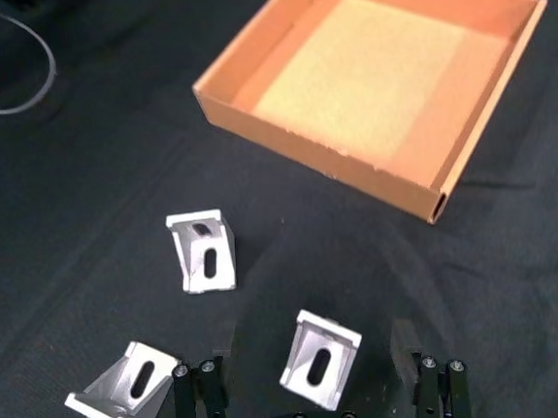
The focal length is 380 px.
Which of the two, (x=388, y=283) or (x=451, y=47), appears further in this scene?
(x=451, y=47)

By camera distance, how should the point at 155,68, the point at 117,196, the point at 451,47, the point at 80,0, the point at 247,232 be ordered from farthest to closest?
1. the point at 80,0
2. the point at 155,68
3. the point at 451,47
4. the point at 117,196
5. the point at 247,232

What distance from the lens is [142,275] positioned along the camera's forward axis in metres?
0.271

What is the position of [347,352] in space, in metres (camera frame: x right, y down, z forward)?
(0.039, 0.081, 0.214)

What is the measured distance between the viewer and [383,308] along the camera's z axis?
0.787ft

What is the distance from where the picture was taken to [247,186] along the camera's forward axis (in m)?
0.293

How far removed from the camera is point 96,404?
204 millimetres

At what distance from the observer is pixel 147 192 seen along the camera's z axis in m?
0.302

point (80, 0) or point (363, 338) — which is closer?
point (363, 338)

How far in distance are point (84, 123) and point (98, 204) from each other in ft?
0.293

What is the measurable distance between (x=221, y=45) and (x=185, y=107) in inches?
3.18

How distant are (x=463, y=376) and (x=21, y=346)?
0.895 ft

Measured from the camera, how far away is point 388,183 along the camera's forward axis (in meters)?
0.249

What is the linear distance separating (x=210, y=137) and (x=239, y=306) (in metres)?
0.144

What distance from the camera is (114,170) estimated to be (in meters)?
0.316

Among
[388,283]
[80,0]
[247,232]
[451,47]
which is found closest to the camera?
[388,283]

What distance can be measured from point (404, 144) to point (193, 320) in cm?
19.9

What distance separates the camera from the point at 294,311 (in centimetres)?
24.6

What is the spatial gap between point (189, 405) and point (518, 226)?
0.236 meters

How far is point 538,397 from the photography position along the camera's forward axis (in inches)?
8.20

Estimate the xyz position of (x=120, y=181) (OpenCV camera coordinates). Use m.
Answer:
(-0.128, -0.022, 0.310)

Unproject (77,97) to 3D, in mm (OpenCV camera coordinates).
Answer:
(-190, -105, 360)

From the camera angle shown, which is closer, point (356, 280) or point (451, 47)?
point (356, 280)
